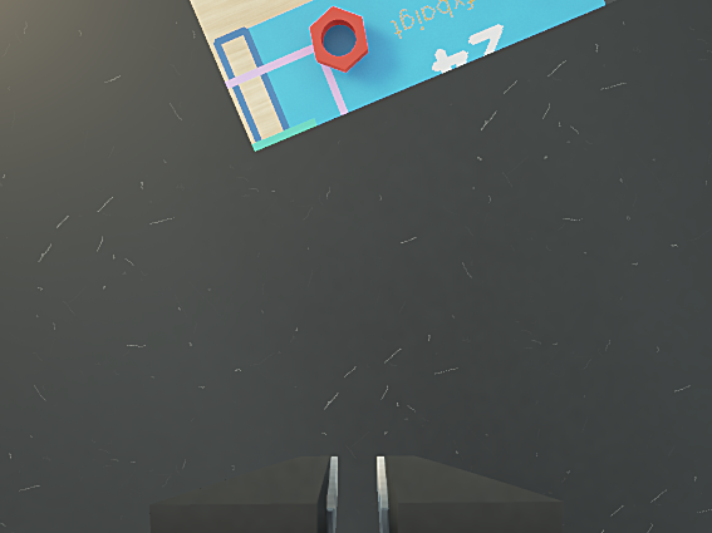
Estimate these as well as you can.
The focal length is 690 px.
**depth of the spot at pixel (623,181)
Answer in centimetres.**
Approx. 35.3 centimetres.

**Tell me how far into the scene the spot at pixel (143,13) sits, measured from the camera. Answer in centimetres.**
Approx. 34.5 centimetres.

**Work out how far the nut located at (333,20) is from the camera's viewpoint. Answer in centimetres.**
Approx. 33.1 centimetres.

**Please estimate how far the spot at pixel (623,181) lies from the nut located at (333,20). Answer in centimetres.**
Approx. 16.7 centimetres.

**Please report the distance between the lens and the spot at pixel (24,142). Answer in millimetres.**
Approx. 356 millimetres.

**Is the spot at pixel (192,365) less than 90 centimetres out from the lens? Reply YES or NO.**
YES.

